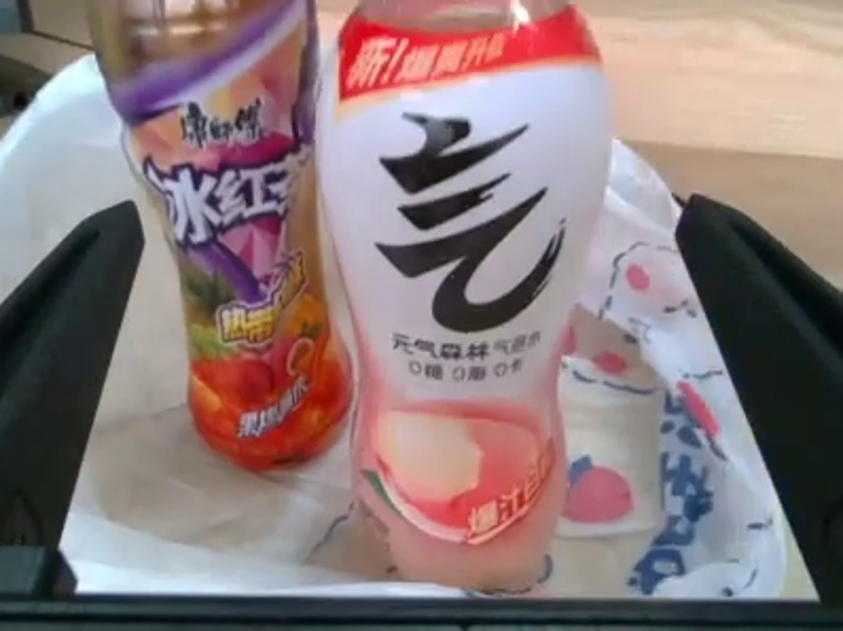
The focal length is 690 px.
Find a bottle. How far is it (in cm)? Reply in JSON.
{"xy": [467, 130], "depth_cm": 12.0}
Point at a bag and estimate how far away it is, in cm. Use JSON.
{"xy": [185, 526], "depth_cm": 23.4}
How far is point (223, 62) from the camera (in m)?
0.170
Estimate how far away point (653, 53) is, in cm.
43.7
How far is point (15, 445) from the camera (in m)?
0.075
